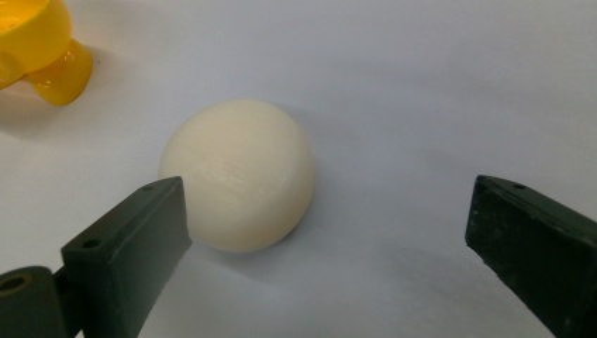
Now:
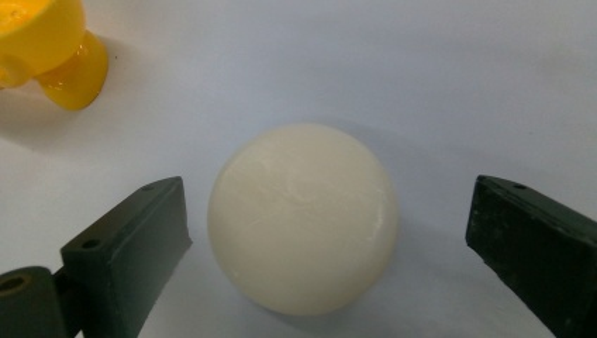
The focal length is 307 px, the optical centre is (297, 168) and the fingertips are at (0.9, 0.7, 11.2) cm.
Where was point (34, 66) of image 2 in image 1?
[26, 64]
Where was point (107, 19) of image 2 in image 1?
[91, 31]
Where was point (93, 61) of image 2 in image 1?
[78, 63]
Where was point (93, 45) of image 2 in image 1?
[79, 51]
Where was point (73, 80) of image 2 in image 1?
[60, 80]
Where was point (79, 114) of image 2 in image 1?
[64, 109]
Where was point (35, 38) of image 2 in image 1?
[28, 39]
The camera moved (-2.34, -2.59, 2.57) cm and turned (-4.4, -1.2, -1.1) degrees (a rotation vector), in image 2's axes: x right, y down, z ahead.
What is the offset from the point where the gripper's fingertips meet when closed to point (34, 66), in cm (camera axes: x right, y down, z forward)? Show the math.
In image 1: (26, 64)
Lens distortion: small
Without the rotation = (26, 64) rotated by (4.4, 1.2, 1.1) degrees = (32, 34)
Disparity in y = 34 - 66 = -32 px
Pixels from centre = 34 - 168 = -134 px
Depth = (focal length * move down - pixels from centre * move ahead) / disparity = (307 * (-2.59) - (-134) * 2.57) / (-32) = (-795.13 - (-344.38)) / (-32) = -450.75 / (-32) = 14.1 cm
Right of the camera = (x - centre x) * depth / focal length = (34 - 297) * 14.1 / 307 = -12.1 cm
Down from the camera = (y - centre y) * depth / focal length = (66 - 168) * 14.1 / 307 = -4.7 cm
Offset = (right, down, depth) - fingertips = (-12.1, -4.7, 14.1) - (0.9, 0.7, 11.2) = (-13.0, -5.4, 2.9) cm
Between the fingers? no
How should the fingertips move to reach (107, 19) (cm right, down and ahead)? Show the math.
In image 1: (91, 31)
Lens distortion: small
Without the rotation = (91, 31) rotated by (4.4, 1.2, 1.1) degrees = (95, 0)
Disparity in y = 0 - 19 = -19 px
Pixels from centre = 0 - 168 = -168 px
Depth = (focal length * move down - pixels from centre * move ahead) / disparity = (307 * (-2.59) - (-168) * 2.57) / (-19) = (-795.13 - (-431.76)) / (-19) = -363.37 / (-19) = 19.1 cm
Right of the camera: about -12.0 cm
Down from the camera: about -9.4 cm
Offset = (right, down, depth) - fingertips = (-12.0, -9.4, 19.1) - (0.9, 0.7, 11.2) = (-12.9, -10.1, 7.9) cm
Between the fingers? no
